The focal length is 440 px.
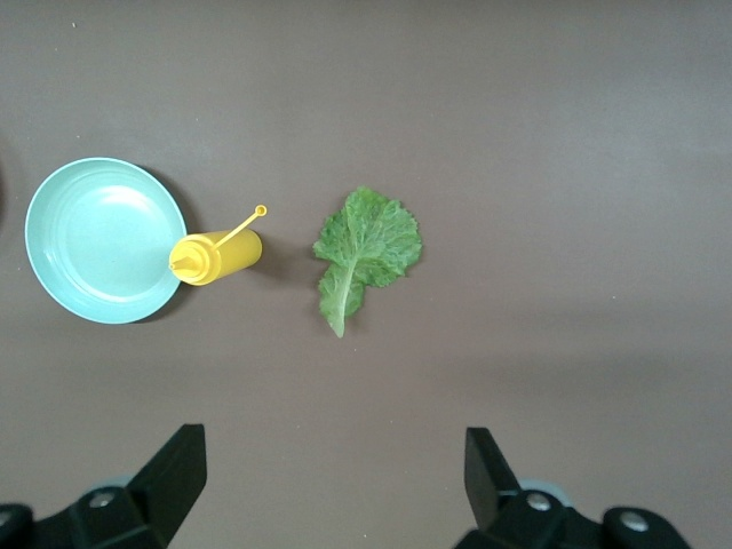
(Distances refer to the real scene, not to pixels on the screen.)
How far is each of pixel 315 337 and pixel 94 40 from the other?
0.439 m

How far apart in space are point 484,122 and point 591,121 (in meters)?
0.124

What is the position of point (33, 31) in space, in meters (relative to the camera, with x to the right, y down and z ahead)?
(-0.393, -0.288, 0.516)

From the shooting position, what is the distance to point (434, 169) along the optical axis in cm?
52.2

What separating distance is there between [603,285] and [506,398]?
0.184 metres

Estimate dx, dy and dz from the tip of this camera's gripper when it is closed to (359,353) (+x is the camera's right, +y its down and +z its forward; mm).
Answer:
(-1, 38, 396)

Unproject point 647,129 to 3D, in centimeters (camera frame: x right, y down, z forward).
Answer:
(32.2, -17.0, 50.7)

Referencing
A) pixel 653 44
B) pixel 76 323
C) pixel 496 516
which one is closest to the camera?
pixel 496 516

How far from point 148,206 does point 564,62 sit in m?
0.516

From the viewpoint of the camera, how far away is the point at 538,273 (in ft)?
1.757

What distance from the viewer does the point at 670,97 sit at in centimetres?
50.1

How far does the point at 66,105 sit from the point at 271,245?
0.973 feet

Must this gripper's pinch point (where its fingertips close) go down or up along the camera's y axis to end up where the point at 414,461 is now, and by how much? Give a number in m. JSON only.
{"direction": "down", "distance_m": 0.183}

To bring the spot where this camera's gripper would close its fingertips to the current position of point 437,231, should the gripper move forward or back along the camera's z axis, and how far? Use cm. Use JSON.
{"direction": "forward", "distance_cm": 36.9}

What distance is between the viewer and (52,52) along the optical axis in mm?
519

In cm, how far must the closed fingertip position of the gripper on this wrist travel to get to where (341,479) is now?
47.2

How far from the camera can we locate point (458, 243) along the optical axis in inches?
21.02

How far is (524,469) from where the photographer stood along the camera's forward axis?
574 mm

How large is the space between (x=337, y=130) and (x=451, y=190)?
0.495ft

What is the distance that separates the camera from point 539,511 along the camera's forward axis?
100mm

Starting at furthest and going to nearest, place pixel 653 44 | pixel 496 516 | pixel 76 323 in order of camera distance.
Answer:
pixel 76 323, pixel 653 44, pixel 496 516

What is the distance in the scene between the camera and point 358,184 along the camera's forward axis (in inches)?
20.80

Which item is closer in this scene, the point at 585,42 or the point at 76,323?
the point at 585,42

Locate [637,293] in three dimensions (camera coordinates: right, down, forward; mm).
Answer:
(327, 20, 535)

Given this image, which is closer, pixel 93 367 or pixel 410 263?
pixel 410 263

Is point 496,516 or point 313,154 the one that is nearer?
point 496,516

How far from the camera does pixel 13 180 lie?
543mm
